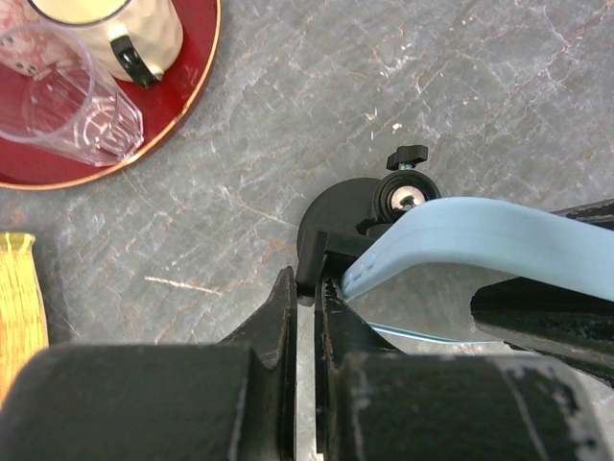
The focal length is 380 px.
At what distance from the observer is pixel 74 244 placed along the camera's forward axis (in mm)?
330

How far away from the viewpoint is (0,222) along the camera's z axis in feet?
1.101

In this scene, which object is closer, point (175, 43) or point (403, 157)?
point (403, 157)

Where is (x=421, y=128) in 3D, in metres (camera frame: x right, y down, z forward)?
(0.096, -0.091, 0.330)

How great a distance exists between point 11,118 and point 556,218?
0.342 m

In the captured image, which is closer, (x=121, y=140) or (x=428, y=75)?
(x=121, y=140)

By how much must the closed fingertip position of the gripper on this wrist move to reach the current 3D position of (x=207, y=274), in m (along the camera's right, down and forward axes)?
(-0.088, 0.018, 0.173)

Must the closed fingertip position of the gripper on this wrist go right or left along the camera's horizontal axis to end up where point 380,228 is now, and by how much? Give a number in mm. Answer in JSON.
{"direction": "right", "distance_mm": 27}

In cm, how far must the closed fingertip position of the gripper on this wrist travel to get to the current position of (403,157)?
6.6

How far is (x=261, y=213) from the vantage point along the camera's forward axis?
1.071 ft

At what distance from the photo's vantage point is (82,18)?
258 millimetres

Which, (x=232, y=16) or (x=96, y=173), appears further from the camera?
(x=232, y=16)

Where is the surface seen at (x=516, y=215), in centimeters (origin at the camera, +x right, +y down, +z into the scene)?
(3.4, -0.3, 6.3)

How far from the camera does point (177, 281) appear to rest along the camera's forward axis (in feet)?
1.058

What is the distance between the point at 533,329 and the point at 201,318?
280 mm

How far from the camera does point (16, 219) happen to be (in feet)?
1.100

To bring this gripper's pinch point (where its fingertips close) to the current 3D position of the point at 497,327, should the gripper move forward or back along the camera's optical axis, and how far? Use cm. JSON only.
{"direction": "back", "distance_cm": 5.4}

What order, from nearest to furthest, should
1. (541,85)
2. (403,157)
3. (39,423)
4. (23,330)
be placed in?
1. (39,423)
2. (403,157)
3. (23,330)
4. (541,85)

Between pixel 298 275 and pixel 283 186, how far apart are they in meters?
0.209

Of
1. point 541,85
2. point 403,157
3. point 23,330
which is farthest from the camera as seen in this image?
point 541,85

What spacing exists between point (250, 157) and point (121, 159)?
0.367 feet

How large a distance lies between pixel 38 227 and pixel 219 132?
0.183 m

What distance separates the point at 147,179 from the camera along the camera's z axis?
33.5 cm

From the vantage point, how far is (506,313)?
0.295 ft

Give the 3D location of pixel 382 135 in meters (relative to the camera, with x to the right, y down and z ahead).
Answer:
(0.061, -0.084, 0.330)

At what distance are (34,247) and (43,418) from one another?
376mm

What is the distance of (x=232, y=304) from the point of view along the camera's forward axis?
318 mm
